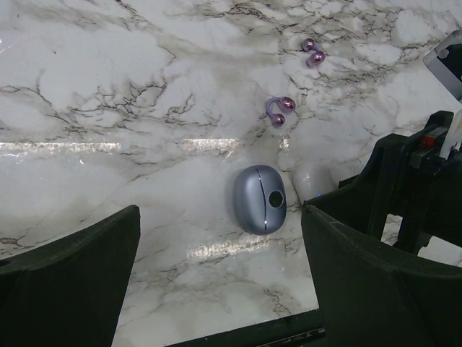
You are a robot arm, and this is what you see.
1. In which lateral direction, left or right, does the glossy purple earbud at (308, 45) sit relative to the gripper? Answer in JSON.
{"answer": "right"}
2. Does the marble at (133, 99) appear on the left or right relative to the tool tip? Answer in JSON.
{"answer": "left"}
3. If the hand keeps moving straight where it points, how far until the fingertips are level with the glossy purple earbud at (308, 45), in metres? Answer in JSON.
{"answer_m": 0.211}
